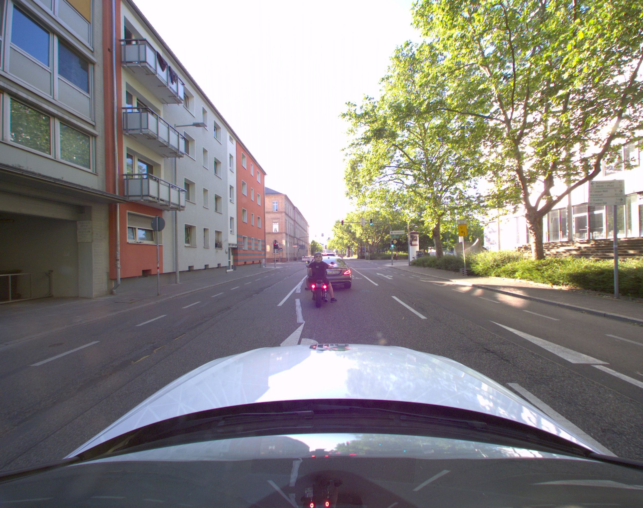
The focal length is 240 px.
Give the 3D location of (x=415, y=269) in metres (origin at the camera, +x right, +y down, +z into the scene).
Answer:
(7.90, 1.48, 21.26)

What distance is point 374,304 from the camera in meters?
7.24

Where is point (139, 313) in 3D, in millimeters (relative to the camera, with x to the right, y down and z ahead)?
(-5370, 1739, 6934)

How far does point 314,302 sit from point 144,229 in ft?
33.3

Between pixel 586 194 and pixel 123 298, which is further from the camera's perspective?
pixel 123 298

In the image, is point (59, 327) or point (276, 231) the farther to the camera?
point (276, 231)

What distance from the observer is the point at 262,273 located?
2088 cm

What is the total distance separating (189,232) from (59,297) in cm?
718

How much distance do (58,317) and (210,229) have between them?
11460mm

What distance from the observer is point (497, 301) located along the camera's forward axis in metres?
7.54

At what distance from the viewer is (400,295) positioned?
883 cm

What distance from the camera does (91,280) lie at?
887cm

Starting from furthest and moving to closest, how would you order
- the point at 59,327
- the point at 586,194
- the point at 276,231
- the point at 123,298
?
the point at 276,231
the point at 123,298
the point at 586,194
the point at 59,327

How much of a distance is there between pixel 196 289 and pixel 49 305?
462cm

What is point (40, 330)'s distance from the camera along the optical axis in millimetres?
5420

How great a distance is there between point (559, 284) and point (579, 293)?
1.61m

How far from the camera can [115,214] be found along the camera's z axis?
377 inches

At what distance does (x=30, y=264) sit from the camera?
9.10 metres

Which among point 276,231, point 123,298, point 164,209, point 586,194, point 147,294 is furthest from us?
point 276,231

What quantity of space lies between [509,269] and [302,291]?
1019 centimetres

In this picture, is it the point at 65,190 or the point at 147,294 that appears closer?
the point at 65,190

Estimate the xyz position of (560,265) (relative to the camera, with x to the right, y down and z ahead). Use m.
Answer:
(9.54, 0.52, 9.79)

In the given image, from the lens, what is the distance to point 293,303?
24.8 feet
